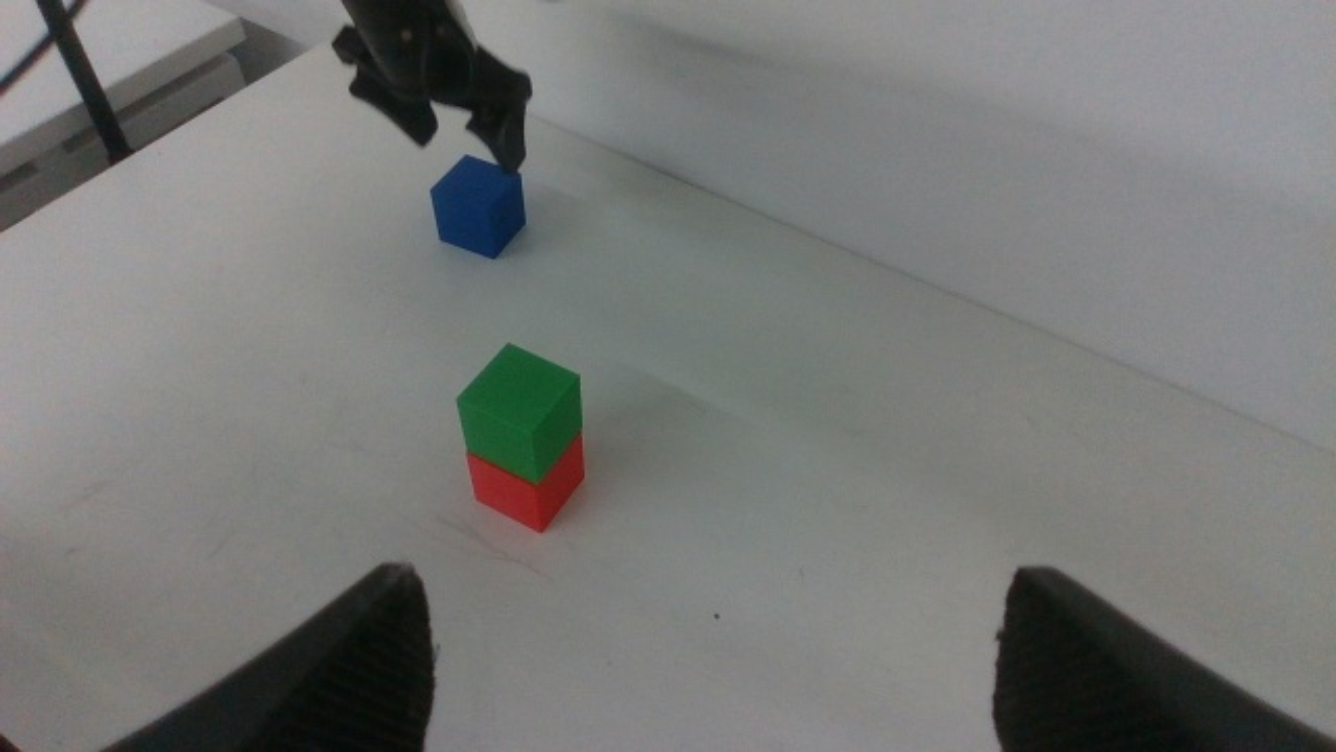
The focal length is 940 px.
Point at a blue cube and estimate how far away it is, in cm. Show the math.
Location: (481, 191)
Endpoints: (433, 190), (523, 223)
Size in pixels = sqrt((523 - 433)^2 + (223 - 190)^2) = 96 px
Real size: about 7.4 cm
Distance = focal length * real size / size in pixels = 940 * 7.4 / 96 = 72.5 cm
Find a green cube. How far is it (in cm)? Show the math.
Location: (516, 404)
Endpoints: (470, 387), (573, 438)
Size in pixels = sqrt((573 - 470)^2 + (438 - 387)^2) = 115 px
Real size: about 6.9 cm
Distance = focal length * real size / size in pixels = 940 * 6.9 / 115 = 56.4 cm
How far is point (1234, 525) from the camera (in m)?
0.61
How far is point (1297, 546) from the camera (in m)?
0.61
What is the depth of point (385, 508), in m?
0.59
